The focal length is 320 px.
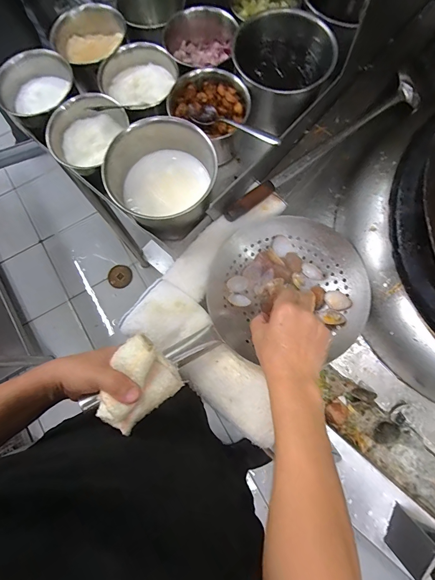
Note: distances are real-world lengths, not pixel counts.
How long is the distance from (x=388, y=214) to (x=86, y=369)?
18.07 inches

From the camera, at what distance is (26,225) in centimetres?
158.0

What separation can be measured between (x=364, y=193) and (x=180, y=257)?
1.006 feet

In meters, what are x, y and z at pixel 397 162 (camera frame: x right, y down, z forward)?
(0.270, -0.192, 0.483)

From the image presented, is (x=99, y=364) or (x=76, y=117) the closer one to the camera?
(x=99, y=364)

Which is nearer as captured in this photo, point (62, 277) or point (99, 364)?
point (99, 364)

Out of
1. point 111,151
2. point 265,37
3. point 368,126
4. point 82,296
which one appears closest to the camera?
point 111,151

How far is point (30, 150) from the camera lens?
93.7 centimetres

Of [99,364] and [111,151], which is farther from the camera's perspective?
[111,151]

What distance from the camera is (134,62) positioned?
21.40 inches

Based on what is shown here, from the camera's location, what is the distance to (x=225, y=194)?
0.482 m

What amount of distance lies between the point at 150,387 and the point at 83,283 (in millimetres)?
1063

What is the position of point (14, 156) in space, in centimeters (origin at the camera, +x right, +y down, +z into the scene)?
(-58.3, -38.3, 92.3)

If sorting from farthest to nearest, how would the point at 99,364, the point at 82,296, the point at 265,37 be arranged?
the point at 82,296
the point at 265,37
the point at 99,364

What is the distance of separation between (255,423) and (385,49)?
71.7 cm

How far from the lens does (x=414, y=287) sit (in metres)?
0.429

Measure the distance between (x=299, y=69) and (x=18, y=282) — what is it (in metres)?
1.295

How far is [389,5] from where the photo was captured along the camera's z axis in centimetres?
61.8

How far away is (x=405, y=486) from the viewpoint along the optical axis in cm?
48.6

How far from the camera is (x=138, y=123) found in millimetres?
460

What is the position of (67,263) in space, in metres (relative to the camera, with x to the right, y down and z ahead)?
(-0.627, -0.111, 1.344)

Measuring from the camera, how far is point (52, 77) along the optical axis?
0.542 m

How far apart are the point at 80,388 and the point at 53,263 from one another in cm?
110.2
